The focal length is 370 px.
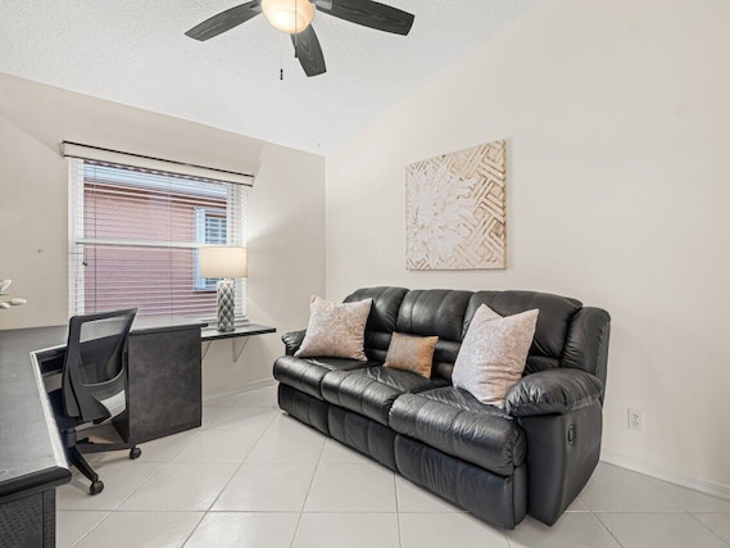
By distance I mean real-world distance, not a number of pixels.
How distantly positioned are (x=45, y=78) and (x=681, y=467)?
4675mm

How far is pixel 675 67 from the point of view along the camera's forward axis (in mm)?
2089

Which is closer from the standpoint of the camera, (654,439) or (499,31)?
(654,439)

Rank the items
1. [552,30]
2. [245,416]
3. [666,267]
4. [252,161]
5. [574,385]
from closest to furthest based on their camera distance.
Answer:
[574,385] → [666,267] → [552,30] → [245,416] → [252,161]

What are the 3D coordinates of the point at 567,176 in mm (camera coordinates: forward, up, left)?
(2495, 653, -1354)

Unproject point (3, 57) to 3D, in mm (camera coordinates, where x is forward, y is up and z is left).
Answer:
(2352, 1372, 2289)

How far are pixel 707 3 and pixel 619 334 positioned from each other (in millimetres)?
1855

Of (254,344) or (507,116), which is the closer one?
(507,116)

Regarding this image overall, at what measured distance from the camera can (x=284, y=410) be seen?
9.94 ft

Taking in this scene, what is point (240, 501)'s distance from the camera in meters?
1.93

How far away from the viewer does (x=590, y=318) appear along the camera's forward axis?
2.08 metres

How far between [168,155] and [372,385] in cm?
263

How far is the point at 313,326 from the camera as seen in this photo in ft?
9.88

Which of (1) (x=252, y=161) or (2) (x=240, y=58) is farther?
(1) (x=252, y=161)

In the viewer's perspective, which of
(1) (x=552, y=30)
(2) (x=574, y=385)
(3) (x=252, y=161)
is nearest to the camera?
(2) (x=574, y=385)

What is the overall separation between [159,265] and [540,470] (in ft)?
10.5

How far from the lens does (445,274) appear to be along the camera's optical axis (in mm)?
3181

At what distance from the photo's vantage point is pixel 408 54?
9.51ft

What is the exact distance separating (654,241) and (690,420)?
3.28 feet

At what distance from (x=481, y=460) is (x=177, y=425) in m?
2.19

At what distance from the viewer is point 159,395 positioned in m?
2.65

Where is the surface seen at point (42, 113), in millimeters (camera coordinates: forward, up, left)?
(2628, 1133, 2275)

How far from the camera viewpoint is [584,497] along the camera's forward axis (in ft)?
6.39
